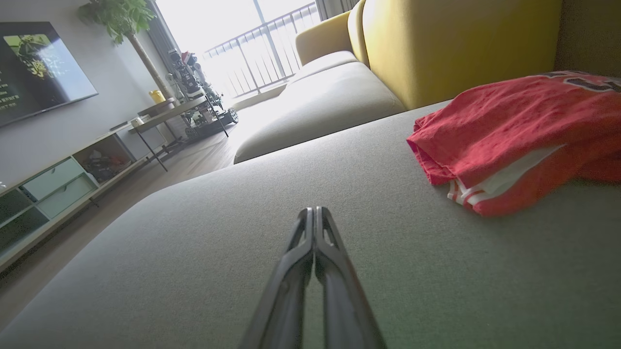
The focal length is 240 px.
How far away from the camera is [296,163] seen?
42.3 cm

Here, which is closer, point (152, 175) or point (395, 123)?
point (395, 123)

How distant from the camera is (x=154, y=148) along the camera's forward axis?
2.865 meters

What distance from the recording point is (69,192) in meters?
2.087

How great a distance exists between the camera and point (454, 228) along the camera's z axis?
0.213 m

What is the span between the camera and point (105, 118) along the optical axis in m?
2.675

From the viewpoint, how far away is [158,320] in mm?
256

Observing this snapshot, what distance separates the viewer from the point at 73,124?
235.0cm

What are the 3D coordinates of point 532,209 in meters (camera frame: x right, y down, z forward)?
(0.189, 0.029, 0.201)

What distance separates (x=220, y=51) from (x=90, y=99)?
1.963 m

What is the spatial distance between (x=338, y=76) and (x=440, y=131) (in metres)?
0.895

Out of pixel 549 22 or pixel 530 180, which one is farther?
pixel 549 22

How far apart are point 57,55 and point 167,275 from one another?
3.313 metres

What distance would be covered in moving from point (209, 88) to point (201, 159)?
3.900 feet

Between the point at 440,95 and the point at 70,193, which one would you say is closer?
the point at 440,95

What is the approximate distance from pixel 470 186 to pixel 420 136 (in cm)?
10.0

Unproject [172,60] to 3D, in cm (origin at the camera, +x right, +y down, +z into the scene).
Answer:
(-161.0, -134.1, 281.3)

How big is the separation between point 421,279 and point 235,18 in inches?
172.24

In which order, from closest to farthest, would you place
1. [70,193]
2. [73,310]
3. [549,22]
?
[73,310], [549,22], [70,193]

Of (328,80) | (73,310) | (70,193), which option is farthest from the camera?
(70,193)

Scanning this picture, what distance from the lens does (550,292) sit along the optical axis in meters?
0.154

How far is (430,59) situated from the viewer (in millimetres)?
570

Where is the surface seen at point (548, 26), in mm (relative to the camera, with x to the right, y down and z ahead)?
(506, -314, 484)
